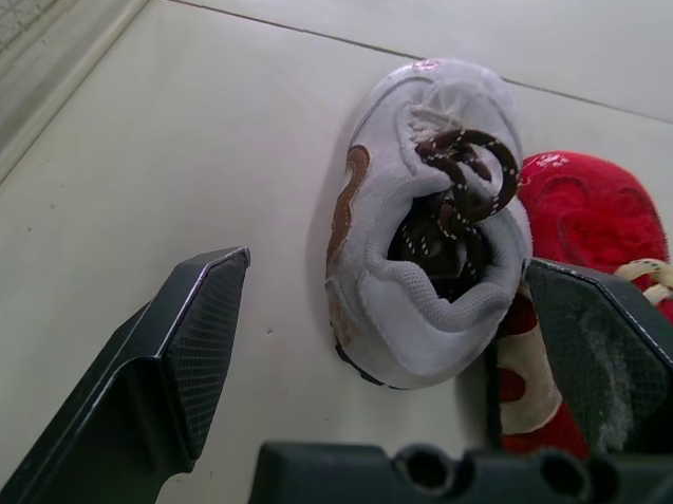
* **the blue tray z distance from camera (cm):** not in frame
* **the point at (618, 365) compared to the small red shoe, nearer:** point at (618, 365)
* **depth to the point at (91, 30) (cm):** 19
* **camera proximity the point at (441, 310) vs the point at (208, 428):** point at (208, 428)
